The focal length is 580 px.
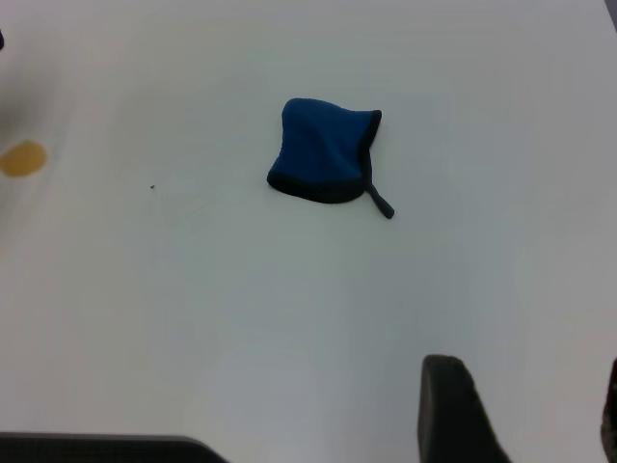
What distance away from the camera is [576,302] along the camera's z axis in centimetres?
52.5

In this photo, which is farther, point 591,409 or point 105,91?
point 105,91

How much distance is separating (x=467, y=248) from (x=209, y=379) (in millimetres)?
265

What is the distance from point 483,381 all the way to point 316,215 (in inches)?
8.46

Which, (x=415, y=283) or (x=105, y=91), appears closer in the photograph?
(x=415, y=283)

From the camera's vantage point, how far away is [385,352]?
0.50m

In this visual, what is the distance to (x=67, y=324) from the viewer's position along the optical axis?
1.705ft

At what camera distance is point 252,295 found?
53.2cm

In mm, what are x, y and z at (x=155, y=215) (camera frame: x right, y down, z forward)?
(-145, -21, 579)

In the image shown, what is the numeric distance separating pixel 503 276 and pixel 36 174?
47.5 centimetres

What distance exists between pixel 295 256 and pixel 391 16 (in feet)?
1.20

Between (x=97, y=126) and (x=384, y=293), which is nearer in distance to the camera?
(x=384, y=293)

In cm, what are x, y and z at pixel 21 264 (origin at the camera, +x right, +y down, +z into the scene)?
(-26.3, 2.6, 55.3)

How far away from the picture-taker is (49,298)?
1.750 ft

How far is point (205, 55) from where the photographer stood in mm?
702

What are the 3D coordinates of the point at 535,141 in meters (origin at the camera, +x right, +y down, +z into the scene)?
(0.245, -0.101, 0.625)

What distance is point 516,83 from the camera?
0.67m

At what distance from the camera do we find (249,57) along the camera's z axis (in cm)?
70.0

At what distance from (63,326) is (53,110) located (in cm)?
26.7

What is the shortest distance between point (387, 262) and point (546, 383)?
0.17 m

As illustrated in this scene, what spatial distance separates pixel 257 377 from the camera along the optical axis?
0.49m
